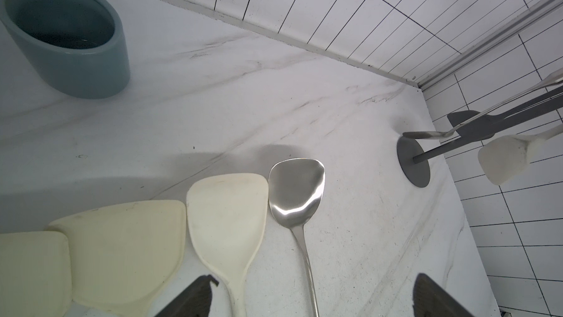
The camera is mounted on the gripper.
1. What move do the gripper fingers need, in their own frame, to reach the blue-grey cup?
left 23.4 centimetres / up 10.8 centimetres / forward 17.8 centimetres
